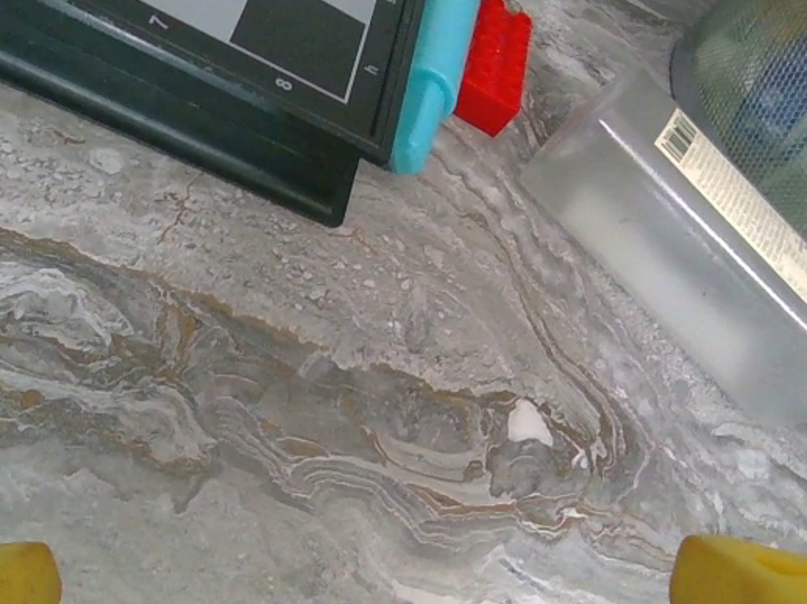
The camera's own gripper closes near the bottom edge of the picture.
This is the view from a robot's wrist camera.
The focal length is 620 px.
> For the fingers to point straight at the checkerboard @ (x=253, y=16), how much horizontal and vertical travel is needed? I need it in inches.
1.4 in left / 3.2 in up.
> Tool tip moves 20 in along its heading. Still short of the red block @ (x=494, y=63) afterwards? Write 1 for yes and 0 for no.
0
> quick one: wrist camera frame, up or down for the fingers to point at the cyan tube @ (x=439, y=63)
Up.
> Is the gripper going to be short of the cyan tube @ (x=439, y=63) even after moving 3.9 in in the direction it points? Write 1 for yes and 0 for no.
1
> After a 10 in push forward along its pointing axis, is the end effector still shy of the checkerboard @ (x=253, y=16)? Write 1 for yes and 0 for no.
0
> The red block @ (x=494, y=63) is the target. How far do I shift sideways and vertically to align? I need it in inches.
2.4 in right / 2.7 in up.
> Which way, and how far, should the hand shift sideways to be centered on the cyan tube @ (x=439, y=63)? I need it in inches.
1.2 in right.
